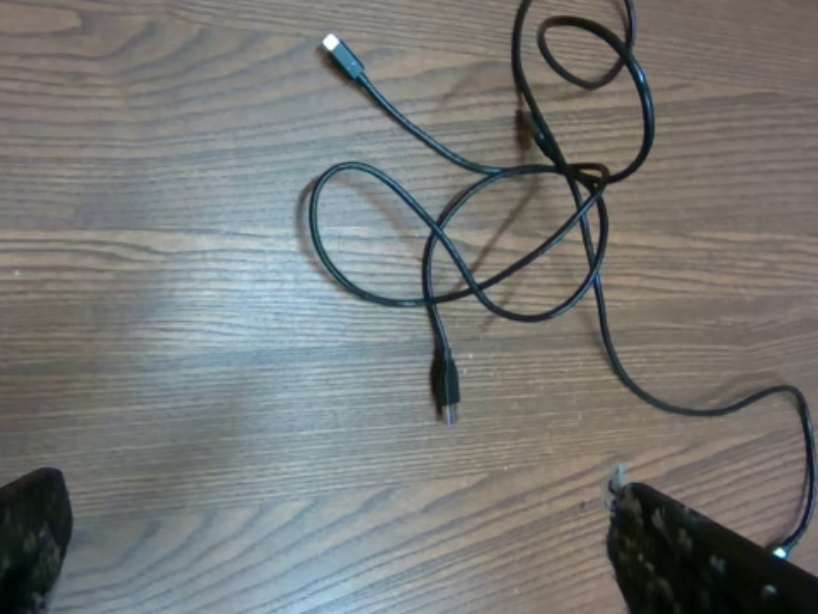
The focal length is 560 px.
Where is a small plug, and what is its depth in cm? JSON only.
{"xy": [348, 62], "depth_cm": 34.3}
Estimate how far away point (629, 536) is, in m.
0.090
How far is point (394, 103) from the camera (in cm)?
36.1
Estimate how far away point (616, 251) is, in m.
0.409
